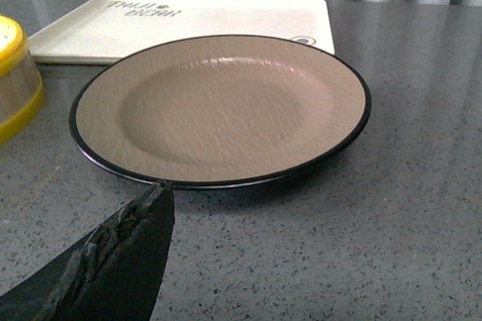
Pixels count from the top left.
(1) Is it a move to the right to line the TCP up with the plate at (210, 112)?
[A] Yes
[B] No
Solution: B
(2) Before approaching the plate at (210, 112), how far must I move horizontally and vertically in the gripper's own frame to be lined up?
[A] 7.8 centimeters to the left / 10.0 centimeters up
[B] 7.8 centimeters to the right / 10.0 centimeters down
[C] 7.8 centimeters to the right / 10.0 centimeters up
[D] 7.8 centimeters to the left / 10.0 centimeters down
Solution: D
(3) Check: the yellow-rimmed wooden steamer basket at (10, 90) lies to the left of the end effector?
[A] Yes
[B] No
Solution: A
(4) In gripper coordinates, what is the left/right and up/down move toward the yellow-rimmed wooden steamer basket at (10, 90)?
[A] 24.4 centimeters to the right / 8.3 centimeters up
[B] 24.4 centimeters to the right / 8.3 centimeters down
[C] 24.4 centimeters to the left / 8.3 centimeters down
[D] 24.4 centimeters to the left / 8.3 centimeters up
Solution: C
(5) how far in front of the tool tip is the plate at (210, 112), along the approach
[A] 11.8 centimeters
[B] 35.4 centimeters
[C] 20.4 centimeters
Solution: C
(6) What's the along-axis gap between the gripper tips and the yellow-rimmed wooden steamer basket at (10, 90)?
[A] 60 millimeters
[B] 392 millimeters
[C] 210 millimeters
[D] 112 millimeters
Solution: C
